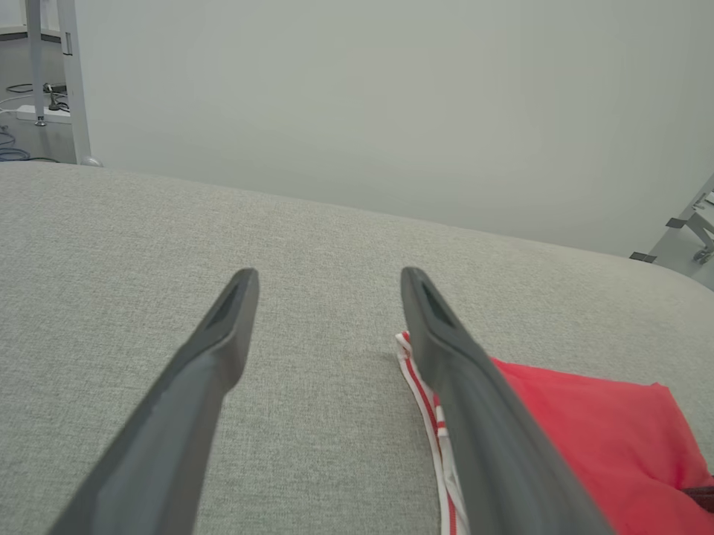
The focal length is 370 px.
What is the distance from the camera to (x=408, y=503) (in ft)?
0.644

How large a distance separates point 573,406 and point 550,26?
582 millimetres

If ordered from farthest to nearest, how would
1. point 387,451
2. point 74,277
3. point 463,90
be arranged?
point 463,90 > point 74,277 > point 387,451

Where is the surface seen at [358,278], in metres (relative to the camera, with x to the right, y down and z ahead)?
(0.001, 0.009, 0.332)

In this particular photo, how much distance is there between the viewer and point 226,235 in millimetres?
333

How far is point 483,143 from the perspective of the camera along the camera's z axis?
67.5 centimetres

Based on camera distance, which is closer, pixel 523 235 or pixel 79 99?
pixel 79 99

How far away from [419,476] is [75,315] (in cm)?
23.5

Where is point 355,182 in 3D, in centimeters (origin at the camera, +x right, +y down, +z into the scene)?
(-0.5, -16.4, 69.8)

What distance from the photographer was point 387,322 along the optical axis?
294mm

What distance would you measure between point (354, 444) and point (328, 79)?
56.1 centimetres

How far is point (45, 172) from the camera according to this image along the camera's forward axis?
36.0 cm

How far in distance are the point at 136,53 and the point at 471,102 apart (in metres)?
0.562

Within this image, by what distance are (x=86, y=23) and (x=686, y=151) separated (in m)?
1.073

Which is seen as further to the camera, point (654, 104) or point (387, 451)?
point (654, 104)

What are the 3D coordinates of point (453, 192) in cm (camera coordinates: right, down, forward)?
(18.5, -14.6, 72.7)

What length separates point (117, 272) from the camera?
257 mm

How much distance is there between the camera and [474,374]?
0.075m

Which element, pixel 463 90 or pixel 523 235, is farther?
pixel 523 235

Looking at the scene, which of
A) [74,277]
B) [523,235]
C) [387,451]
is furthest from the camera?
[523,235]

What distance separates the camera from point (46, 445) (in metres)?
0.160

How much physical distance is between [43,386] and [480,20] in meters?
0.686

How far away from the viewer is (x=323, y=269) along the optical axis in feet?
1.074
